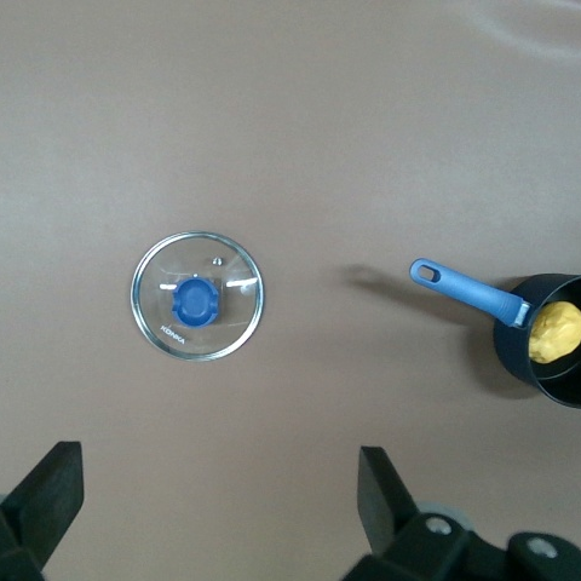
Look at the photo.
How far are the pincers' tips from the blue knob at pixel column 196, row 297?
41.1 cm.
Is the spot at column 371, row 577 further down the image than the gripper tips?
Yes.
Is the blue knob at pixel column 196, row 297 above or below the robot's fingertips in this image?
Above.
